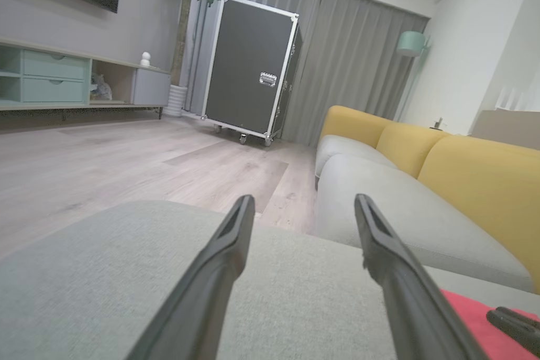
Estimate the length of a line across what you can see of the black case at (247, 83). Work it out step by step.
True size ≈ 117.8 cm
Edges: (237, 131), (266, 5)
Size in pixels = √((266 - 237)² + (131 - 5)²) = 129 px
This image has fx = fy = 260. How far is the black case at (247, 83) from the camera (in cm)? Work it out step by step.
Distance from the camera = focal length × true size / size in pixels = 260 × 117.8 / 129 = 237.4 cm
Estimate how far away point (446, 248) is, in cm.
65.6
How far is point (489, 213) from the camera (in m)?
0.958
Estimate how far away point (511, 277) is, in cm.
64.6
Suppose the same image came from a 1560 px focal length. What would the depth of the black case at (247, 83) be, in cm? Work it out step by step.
Distance from the camera = focal length × true size / size in pixels = 1560 × 117.8 / 129 = 1424.6 cm
